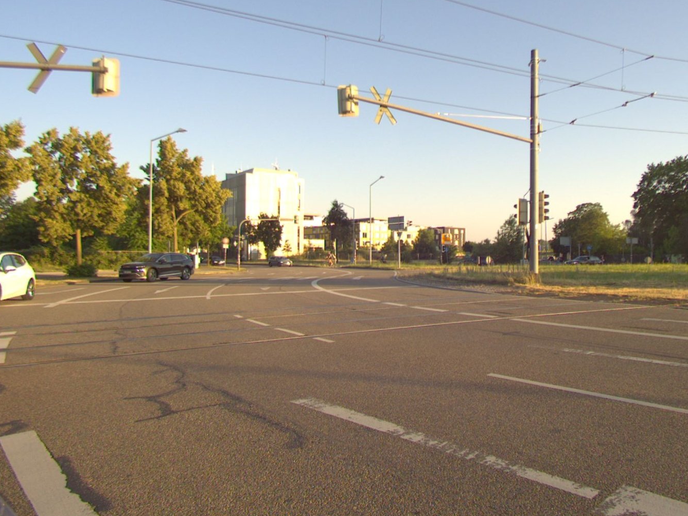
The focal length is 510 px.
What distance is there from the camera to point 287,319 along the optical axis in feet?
38.3

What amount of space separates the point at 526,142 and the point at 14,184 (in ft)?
71.0

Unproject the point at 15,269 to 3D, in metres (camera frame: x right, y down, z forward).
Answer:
(-9.95, 0.32, 16.69)

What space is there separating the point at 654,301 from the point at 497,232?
65866mm

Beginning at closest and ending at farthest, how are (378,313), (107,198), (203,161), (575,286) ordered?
(378,313) < (575,286) < (107,198) < (203,161)

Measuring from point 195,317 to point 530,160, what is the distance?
42.9 feet

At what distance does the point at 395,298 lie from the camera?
16215 mm

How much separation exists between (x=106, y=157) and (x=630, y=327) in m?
32.3

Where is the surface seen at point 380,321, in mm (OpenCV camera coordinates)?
(769, 1292, 10728)

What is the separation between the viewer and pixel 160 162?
41944 millimetres

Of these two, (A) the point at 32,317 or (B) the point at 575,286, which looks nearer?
(A) the point at 32,317

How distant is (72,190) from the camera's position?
32.3 m

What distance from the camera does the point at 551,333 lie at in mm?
8656

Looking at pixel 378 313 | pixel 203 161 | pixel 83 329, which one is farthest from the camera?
pixel 203 161

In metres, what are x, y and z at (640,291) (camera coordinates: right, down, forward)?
(9.72, 1.09, 16.02)

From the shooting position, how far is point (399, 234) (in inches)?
1892

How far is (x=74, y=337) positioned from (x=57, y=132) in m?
28.6

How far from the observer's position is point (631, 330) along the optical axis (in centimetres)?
874

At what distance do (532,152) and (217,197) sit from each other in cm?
3126

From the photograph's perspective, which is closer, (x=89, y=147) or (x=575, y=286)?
(x=575, y=286)

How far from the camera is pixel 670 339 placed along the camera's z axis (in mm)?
7756

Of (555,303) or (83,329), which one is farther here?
(555,303)

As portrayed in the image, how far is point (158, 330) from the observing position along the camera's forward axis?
10.3 metres
